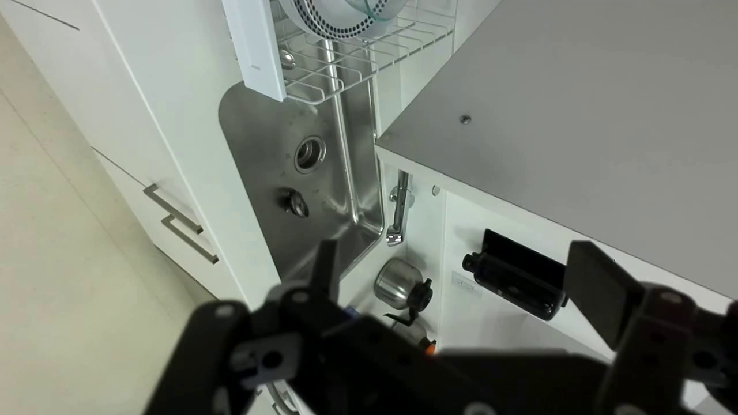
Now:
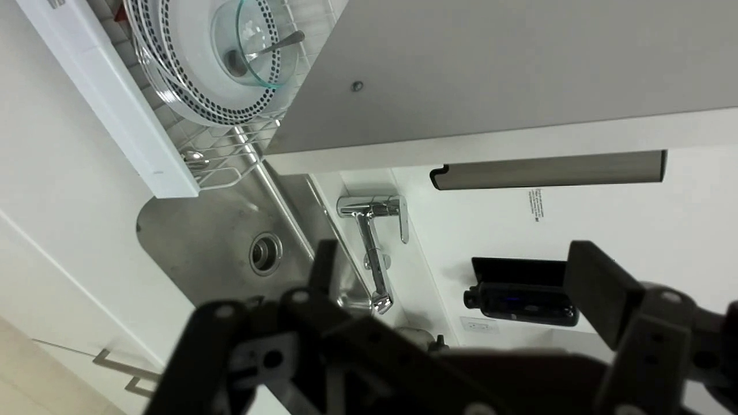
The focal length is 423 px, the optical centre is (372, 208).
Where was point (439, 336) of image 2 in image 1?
[428, 280]
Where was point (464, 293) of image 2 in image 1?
[466, 255]
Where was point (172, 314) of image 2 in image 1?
[224, 185]
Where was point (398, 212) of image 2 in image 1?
hidden
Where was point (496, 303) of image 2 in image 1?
[489, 275]
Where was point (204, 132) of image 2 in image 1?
[300, 36]
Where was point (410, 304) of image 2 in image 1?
[415, 244]
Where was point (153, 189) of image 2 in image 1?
[245, 78]
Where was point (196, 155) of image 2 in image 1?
[288, 56]
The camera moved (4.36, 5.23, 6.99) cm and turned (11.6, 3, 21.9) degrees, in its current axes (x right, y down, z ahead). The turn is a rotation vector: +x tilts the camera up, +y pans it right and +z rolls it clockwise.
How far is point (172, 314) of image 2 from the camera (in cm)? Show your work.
In image 1: (224, 185)
Lens distortion: small
Without the rotation = (224, 185) rotated by (-11.6, -3, -21.9) degrees = (214, 334)
Disparity in x = 214 - 172 = 42 px
Pixels from centre = 214 - 372 = -158 px
Depth = (focal length × move right - pixels from centre × move ahead) / disparity = (423 × 4.36 - (-158) × 6.99) / 42 = (1844.28 - (-1104.42)) / 42 = 2948.7 / 42 = 70.2 cm
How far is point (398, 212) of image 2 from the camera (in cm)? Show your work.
In image 1: hidden, so can't triangulate
Depth ≈ 108.4 cm
